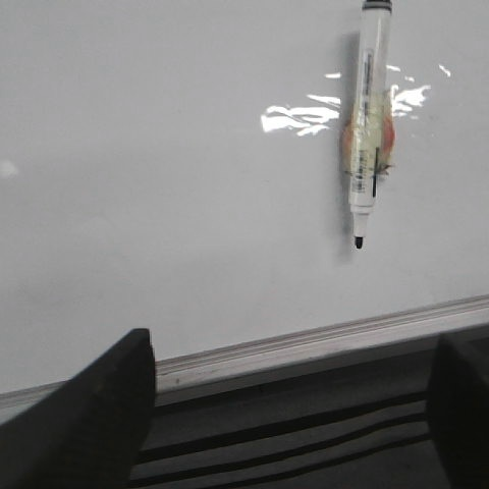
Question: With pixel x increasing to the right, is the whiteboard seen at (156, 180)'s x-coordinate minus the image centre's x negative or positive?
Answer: negative

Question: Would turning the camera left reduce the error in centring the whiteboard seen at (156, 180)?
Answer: yes

